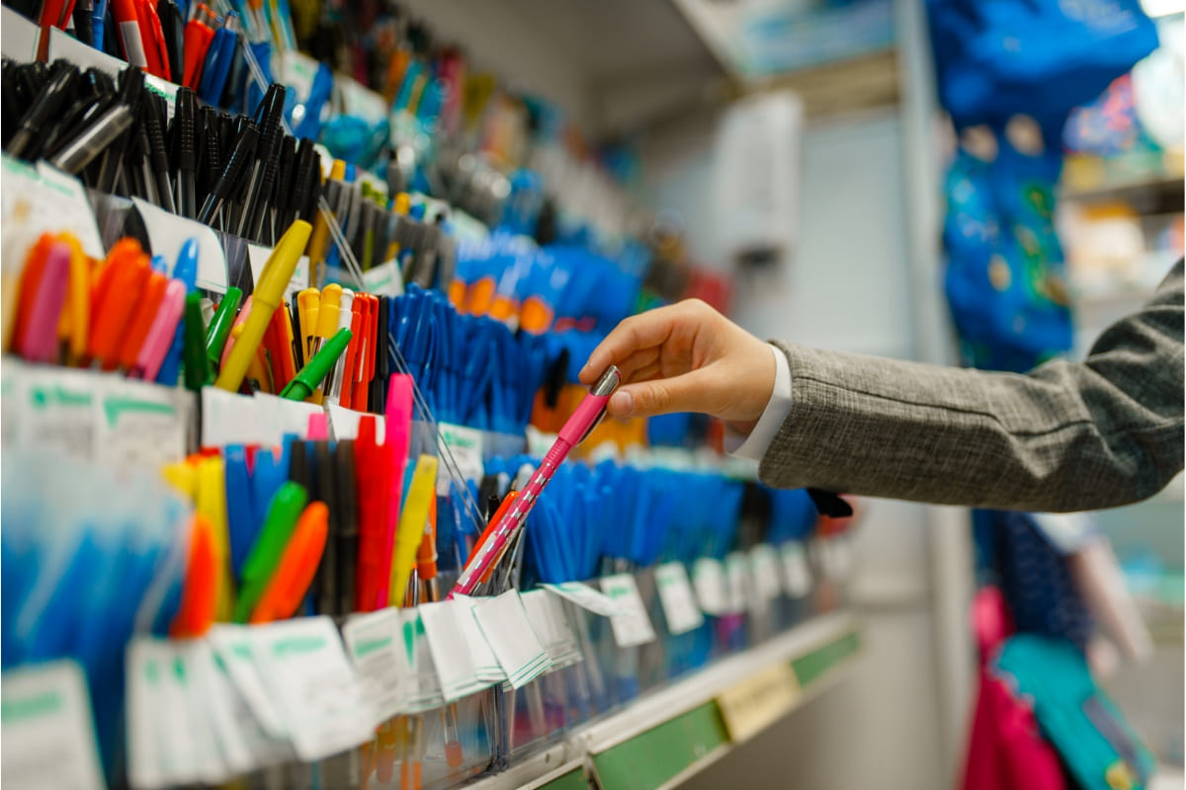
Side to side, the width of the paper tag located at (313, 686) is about 3 cm.
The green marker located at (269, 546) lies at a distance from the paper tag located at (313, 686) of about 6 cm.
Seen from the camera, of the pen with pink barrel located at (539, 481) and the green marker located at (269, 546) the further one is the pen with pink barrel.
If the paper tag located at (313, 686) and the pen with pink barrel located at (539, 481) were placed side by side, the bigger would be the pen with pink barrel.
